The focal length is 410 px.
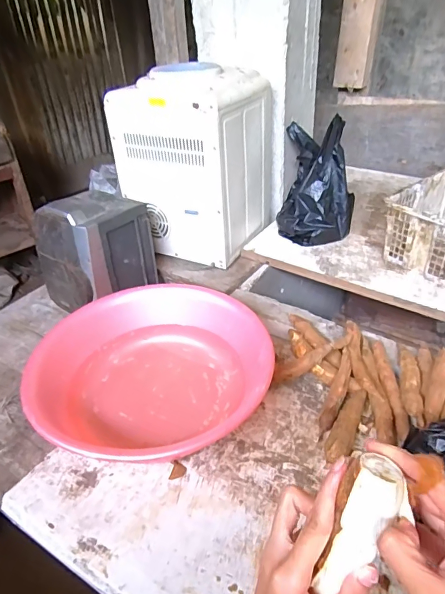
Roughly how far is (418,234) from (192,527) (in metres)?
0.775

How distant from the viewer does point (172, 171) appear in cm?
100.0

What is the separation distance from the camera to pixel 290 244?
1.127 meters

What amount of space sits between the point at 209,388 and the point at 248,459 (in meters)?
0.154

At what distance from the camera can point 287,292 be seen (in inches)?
51.44

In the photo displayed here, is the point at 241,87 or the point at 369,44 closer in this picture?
the point at 241,87

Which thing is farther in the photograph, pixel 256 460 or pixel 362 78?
pixel 362 78

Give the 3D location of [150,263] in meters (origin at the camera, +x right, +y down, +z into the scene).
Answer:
(-0.179, -0.082, 1.028)

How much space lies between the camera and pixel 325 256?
3.516 feet

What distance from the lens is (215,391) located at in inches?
30.36

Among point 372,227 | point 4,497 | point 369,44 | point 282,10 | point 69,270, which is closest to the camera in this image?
point 4,497

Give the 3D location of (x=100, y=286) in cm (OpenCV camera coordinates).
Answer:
(-27.3, -2.3, 92.3)

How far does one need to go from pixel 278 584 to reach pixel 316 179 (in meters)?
0.979

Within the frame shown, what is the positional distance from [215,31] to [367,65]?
628mm

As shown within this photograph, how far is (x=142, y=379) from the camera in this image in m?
0.795

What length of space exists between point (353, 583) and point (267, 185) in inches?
41.63

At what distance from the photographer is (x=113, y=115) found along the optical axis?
38.96 inches

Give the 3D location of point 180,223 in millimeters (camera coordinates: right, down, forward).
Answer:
(-109, -189, 1074)

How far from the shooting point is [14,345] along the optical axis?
93.2 centimetres

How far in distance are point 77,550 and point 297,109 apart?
1143 mm

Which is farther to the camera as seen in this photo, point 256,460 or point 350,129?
point 350,129

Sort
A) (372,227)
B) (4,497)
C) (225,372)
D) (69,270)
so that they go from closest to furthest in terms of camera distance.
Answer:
(4,497) < (225,372) < (69,270) < (372,227)

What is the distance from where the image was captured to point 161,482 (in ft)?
2.118
